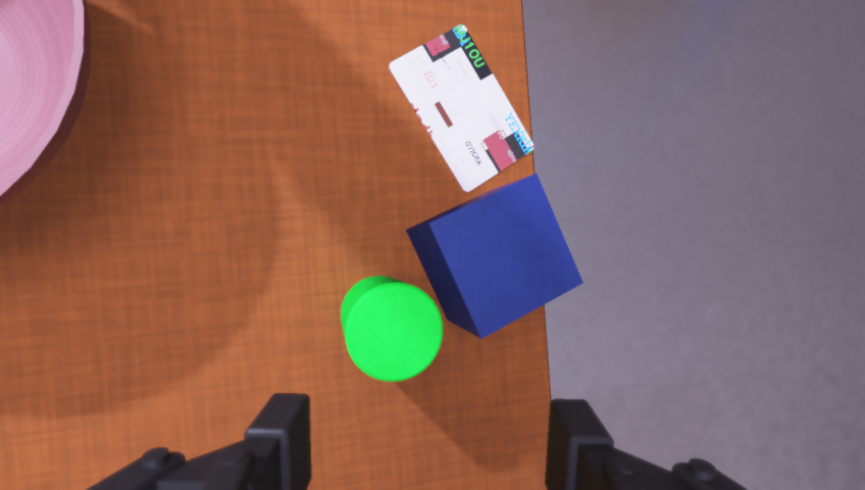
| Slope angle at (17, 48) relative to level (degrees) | 11° |
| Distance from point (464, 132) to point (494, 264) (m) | 0.10 m |
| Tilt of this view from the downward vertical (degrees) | 14° |
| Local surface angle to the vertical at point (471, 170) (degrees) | 90° |
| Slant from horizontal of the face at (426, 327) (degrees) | 0° |
